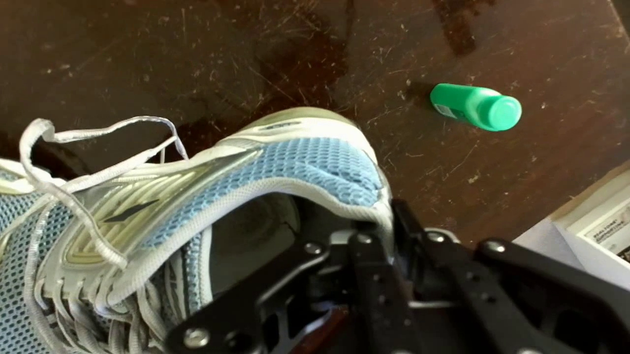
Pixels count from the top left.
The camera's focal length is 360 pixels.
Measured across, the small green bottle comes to 1 inch.
